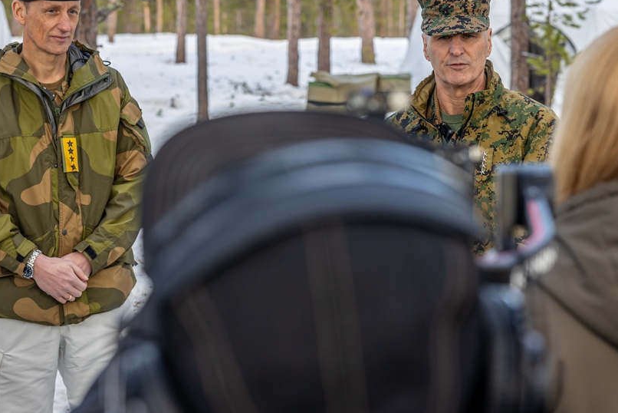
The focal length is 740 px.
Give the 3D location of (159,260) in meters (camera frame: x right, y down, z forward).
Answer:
(-0.18, 0.06, 0.87)

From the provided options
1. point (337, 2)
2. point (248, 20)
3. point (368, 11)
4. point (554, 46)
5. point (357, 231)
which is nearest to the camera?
point (357, 231)

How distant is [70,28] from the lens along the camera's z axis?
9.86 ft

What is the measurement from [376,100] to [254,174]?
0.32 metres

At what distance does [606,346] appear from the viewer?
1.33 m

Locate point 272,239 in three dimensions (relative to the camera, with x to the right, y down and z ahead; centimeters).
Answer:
(-4, 3, 78)

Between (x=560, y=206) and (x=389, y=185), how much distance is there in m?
0.72

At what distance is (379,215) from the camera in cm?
79

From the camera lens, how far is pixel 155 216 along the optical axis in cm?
97

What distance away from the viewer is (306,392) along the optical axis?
31.4 inches

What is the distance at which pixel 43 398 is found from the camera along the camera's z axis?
3.07 m

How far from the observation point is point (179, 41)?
26595mm

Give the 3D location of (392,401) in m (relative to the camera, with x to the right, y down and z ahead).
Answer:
(0.09, 0.22, 0.82)

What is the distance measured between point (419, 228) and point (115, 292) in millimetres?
2520

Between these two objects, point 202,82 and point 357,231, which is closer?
point 357,231

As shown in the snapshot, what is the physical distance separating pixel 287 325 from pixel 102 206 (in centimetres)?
245

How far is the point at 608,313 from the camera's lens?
4.20 ft

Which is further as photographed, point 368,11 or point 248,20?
point 248,20

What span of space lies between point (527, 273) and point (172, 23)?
181ft

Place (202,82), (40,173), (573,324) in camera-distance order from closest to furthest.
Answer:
(573,324)
(40,173)
(202,82)

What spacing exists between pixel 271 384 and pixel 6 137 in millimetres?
2435

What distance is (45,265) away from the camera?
288 centimetres
